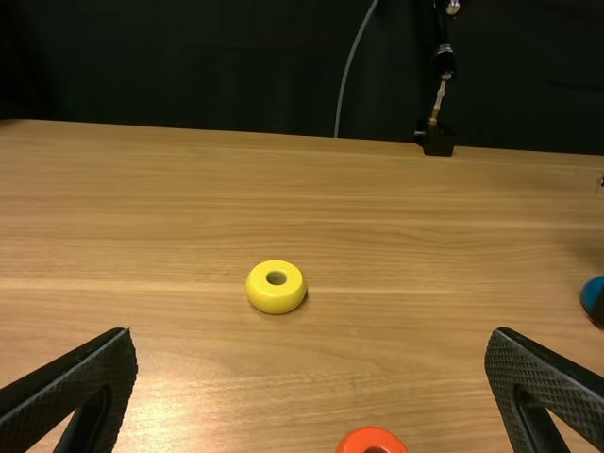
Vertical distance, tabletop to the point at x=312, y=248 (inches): 0.0
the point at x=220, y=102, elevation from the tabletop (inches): 0.9
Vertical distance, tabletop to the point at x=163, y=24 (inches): 5.4
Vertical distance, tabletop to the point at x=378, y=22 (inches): 6.6
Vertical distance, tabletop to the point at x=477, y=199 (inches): 0.0
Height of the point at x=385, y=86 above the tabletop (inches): 2.9
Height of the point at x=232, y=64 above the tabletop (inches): 3.4
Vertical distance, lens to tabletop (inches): 8.8
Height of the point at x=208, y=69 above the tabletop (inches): 3.0
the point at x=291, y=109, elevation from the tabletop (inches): 0.8
